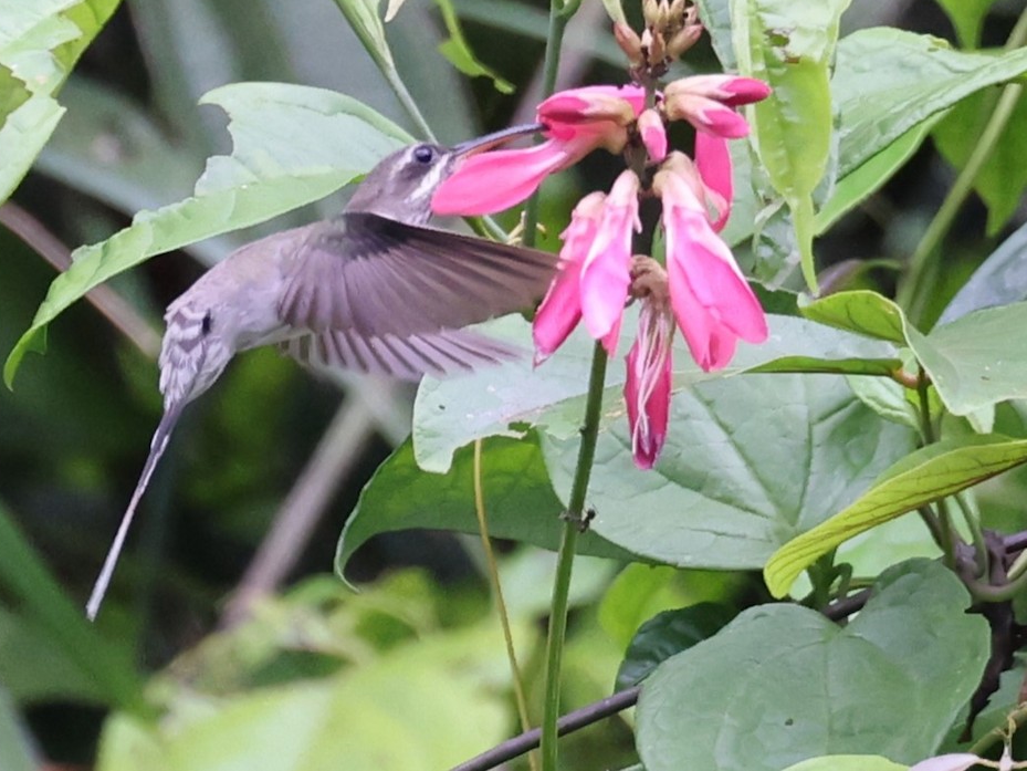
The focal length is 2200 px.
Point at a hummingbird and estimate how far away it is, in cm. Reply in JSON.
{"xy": [349, 297], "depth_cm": 50.9}
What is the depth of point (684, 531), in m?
0.447
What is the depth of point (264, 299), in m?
0.561
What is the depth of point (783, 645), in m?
0.415
